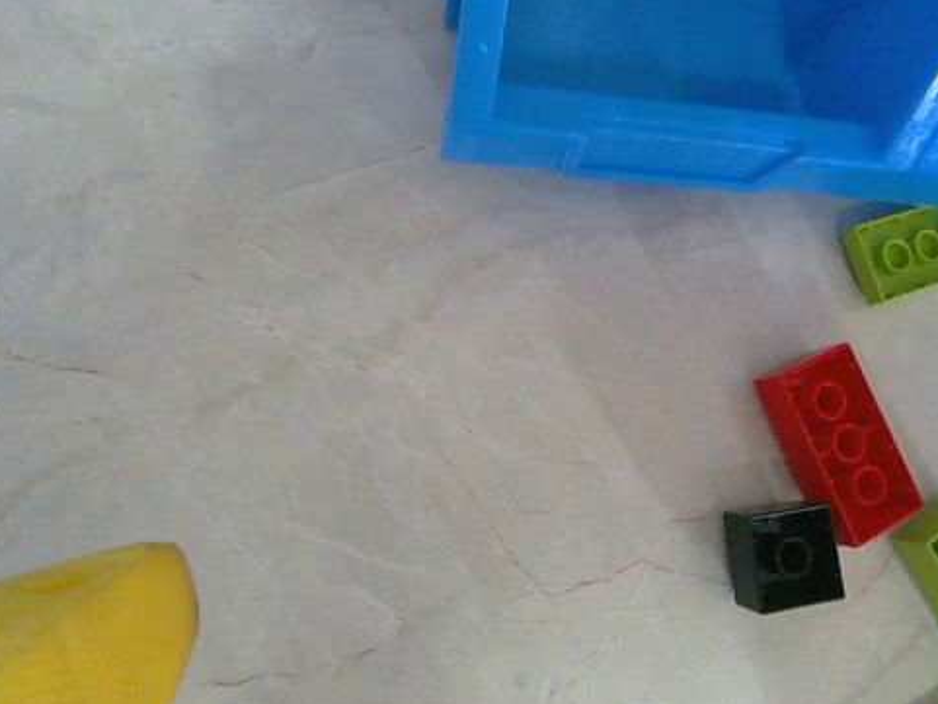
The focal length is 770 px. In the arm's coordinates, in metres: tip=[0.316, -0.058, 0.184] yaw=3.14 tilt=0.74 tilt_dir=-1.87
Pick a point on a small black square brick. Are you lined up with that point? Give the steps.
Small black square brick: pixel (782, 547)
Going straight down, the gripper lands at: (441, 526)
Gap right in the image ≈ 0.110 m
Gap up in the image ≈ -0.008 m
Image right, in the arm's axes = (cos(yaw), sin(yaw)) = (cos(3.14), sin(3.14)) = (-1.000, 0.002)
Image up, in the arm's axes = (-sin(yaw), cos(yaw)) = (-0.002, -1.000)
Move = gap right × image right + gap up × image up = 0.110 × (-1.000, 0.002) + (-0.008) × (-0.002, -1.000) = (-0.110, 0.008) m
New position = tip + move = (0.316, -0.058) + (-0.110, 0.008) = (0.206, -0.050) m
Length of the move = √((-0.110)² + 0.008²) = 0.110 m
Lined up (within 0.02 m)? 0.110 ≥ 0.02, so no
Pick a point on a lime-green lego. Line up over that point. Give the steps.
Lime-green lego: pixel (907, 252)
Going straight down, the gripper lands at: (441, 526)
Gap right in the image ≈ 0.177 m
Gap up in the image ≈ 0.100 m
Image right, in the arm's axes = (cos(yaw), sin(yaw)) = (cos(3.14), sin(3.14)) = (-1.000, 0.002)
Image up, in the arm's axes = (-sin(yaw), cos(yaw)) = (-0.002, -1.000)
Move = gap right × image right + gap up × image up = 0.177 × (-1.000, 0.002) + 0.100 × (-0.002, -1.000) = (-0.177, -0.100) m
New position = tip + move = (0.316, -0.058) + (-0.177, -0.100) = (0.139, -0.158) m
Length of the move = √((-0.177)² + (-0.100)²) = 0.203 m
Lined up already (within 0.02 m)? 0.203 ≥ 0.02, so no
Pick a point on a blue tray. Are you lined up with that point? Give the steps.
Blue tray: pixel (701, 4)
Going straight down, the gripper lands at: (441, 526)
Gap right in the image ≈ 0.096 m
Gap up in the image ≈ 0.199 m
Image right, in the arm's axes = (cos(yaw), sin(yaw)) = (cos(3.14), sin(3.14)) = (-1.000, 0.002)
Image up, in the arm's axes = (-sin(yaw), cos(yaw)) = (-0.002, -1.000)
Move = gap right × image right + gap up × image up = 0.096 × (-1.000, 0.002) + 0.199 × (-0.002, -1.000) = (-0.096, -0.199) m
New position = tip + move = (0.316, -0.058) + (-0.096, -0.199) = (0.220, -0.257) m
Length of the move = √((-0.096)² + (-0.199)²) = 0.221 m
Lined up (within 0.02 m)? 0.221 ≥ 0.02, so no
